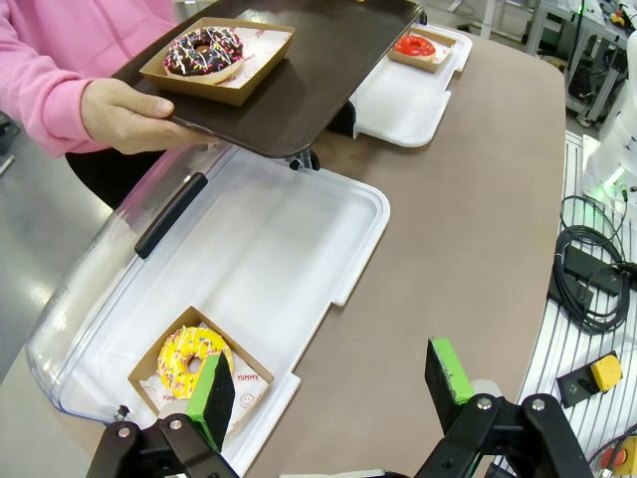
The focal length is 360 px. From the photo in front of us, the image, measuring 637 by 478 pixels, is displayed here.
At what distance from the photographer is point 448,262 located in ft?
1.55

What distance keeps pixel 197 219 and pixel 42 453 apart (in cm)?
149.1

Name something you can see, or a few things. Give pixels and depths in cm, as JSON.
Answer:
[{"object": "yellow donut", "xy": [193, 359], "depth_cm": 39.8}]

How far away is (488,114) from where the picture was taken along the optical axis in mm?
620

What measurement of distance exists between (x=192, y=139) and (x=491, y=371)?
43.4 cm

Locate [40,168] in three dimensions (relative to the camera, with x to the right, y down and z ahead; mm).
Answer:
(-1978, -533, 1989)

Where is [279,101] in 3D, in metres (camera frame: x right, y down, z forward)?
(-0.038, -0.142, 0.339)

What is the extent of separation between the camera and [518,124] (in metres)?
0.60

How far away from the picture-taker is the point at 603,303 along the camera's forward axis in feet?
1.81

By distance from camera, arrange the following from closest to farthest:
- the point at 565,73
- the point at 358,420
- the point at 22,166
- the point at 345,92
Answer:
the point at 345,92 < the point at 358,420 < the point at 565,73 < the point at 22,166

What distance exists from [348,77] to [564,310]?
56.6cm

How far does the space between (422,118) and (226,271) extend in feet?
1.39

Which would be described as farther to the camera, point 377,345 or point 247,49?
point 377,345

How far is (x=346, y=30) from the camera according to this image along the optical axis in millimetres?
406

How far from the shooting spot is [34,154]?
6.852 feet

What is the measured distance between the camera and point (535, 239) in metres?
0.48

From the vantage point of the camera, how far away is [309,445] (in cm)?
36.7

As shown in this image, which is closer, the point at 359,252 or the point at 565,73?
the point at 359,252
